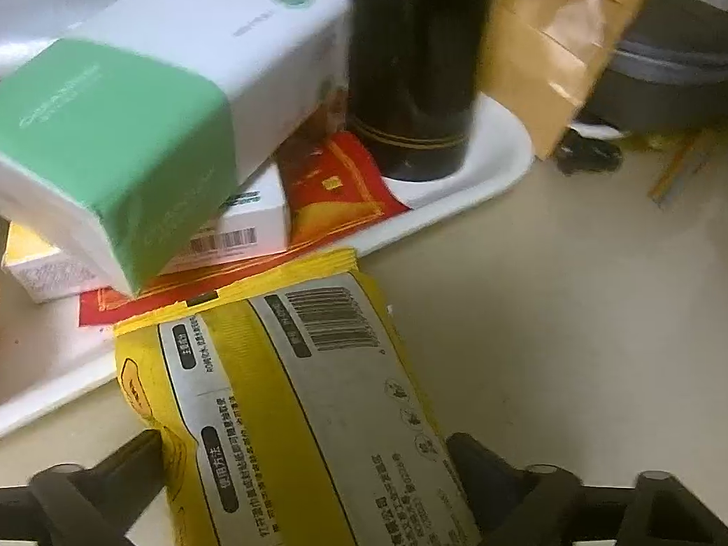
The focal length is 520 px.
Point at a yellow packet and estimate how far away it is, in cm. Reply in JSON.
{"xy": [311, 415], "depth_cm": 12.2}
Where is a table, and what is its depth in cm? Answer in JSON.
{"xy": [626, 345], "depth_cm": 18.4}
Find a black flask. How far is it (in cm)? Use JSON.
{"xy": [416, 30], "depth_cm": 18.3}
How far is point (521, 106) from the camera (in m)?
0.251
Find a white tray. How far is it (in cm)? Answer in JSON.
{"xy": [507, 173], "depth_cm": 22.2}
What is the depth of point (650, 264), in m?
0.210
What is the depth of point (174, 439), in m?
0.120
